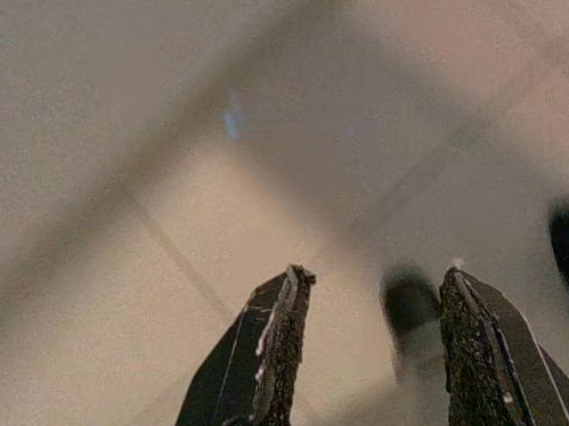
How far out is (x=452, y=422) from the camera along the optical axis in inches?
3.91

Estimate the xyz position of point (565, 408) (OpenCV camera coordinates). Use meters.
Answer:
(0.042, 0.029, 0.067)

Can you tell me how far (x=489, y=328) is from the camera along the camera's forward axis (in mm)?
81

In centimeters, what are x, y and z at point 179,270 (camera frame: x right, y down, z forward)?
(-15.5, 8.5, 69.9)

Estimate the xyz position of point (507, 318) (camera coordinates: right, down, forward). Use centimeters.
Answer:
(4.1, 1.9, 8.3)

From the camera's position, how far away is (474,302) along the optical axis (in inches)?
3.51

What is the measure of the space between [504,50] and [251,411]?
672 mm

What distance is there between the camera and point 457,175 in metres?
0.61

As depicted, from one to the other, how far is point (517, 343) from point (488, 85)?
618mm

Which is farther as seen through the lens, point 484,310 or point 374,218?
point 374,218

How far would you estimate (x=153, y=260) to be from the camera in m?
0.71

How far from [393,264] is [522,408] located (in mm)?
564

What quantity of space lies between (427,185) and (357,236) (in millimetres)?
117

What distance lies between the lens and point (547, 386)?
7.0 centimetres

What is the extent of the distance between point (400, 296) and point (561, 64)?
379 millimetres

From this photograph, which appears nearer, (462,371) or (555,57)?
(462,371)

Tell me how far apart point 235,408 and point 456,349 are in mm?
50

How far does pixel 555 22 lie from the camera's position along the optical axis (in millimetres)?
606

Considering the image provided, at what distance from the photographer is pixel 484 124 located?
612 mm

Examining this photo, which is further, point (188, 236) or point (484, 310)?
point (188, 236)

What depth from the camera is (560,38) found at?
1.978 feet
